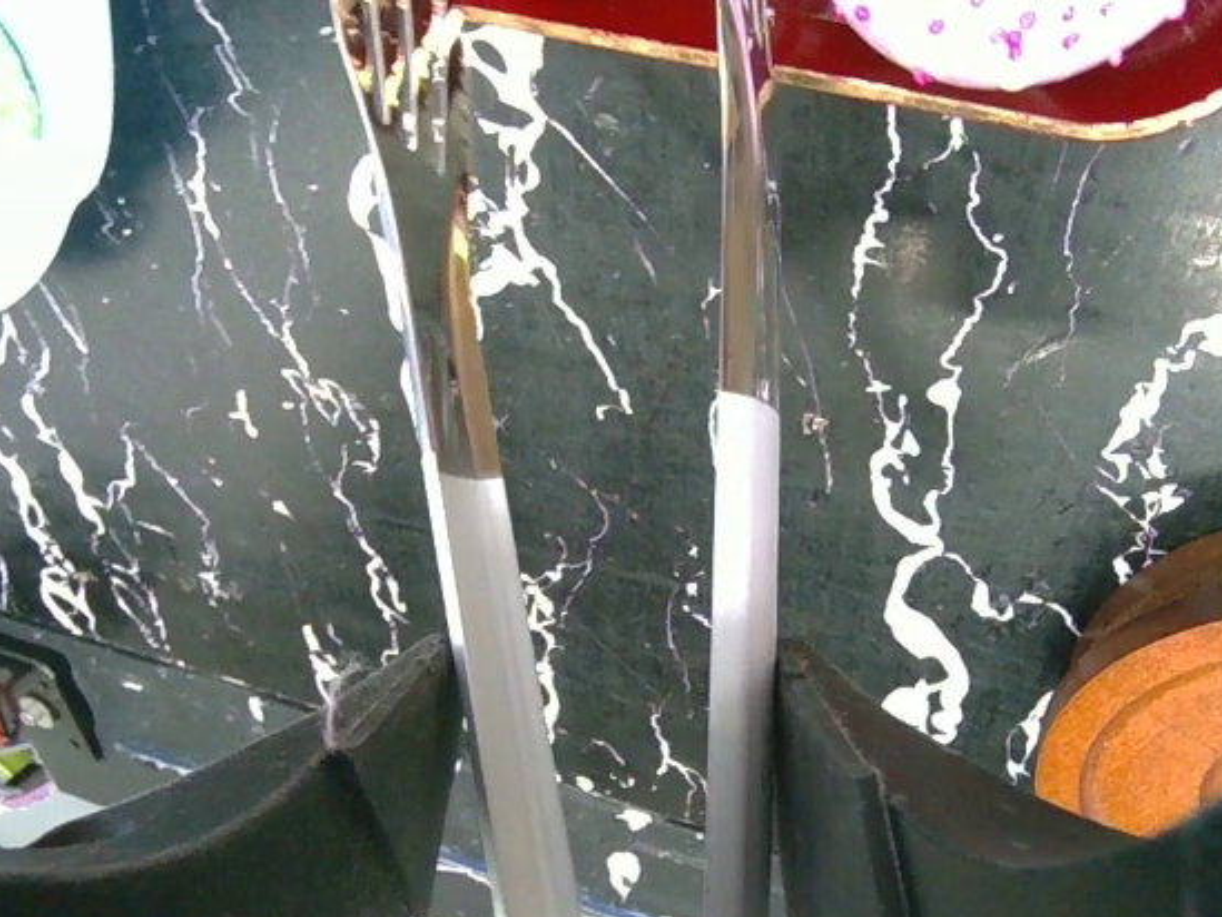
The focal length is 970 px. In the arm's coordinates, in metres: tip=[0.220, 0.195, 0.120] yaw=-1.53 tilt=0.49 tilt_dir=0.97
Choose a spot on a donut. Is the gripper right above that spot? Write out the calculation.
Donut: at (1007, 45)
Spot straight below the gripper: (607, 658)
Error right in the picture ~ 0.037 m
Error up in the picture ~ 0.080 m
Picture right, in the arm's axes = (cos(yaw), sin(yaw)) = (cos(-1.53), sin(-1.53)) = (0.041, -0.999)
Picture up, in the arm's axes = (-sin(yaw), cos(yaw)) = (0.999, 0.041)
Move = error right * picture right + error up * picture up = 0.037 * (0.041, -0.999) + 0.080 * (0.999, 0.041) = (0.081, -0.034) m
Target = tip + move = (0.220, 0.195) + (0.081, -0.034) = (0.301, 0.161) m
Length of the move = sqrt(0.081**2 + (-0.034)**2) = 0.088 m
Lined up (within 0.02 m)? 0.088 >= 0.02, so no
